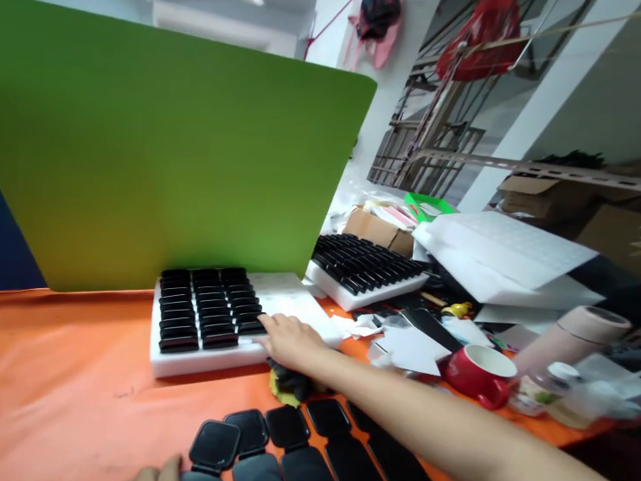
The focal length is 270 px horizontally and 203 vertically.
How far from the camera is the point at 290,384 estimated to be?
1.348ft

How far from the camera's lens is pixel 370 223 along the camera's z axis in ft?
3.280

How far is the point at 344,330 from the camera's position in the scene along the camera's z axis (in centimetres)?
60.1

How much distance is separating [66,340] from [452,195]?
4.075m

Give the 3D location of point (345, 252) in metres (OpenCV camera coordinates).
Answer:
(0.067, 0.051, 0.825)

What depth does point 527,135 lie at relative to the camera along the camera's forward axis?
1.970 m

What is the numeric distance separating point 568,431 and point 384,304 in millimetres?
410

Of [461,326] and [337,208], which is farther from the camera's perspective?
[337,208]

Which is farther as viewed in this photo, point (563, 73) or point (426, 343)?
point (563, 73)

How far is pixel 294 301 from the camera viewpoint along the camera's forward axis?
0.603 m

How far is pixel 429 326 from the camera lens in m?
0.805

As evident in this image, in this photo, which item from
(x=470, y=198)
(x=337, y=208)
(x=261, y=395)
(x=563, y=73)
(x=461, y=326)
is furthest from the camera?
(x=470, y=198)

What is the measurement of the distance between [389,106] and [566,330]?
119.0cm

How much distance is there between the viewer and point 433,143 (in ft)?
9.350

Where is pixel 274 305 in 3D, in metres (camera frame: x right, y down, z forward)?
(-0.103, 0.191, 0.571)

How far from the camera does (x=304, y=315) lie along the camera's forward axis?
21.88 inches

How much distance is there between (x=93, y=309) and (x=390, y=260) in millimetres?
756

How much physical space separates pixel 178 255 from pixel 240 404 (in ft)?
1.299

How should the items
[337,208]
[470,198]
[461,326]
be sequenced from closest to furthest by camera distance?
[461,326]
[337,208]
[470,198]

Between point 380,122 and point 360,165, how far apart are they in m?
0.247

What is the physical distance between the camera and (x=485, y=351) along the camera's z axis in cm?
56.3

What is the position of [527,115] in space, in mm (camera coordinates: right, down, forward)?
(1236, -996, 2023)

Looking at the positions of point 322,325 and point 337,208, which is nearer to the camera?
point 322,325
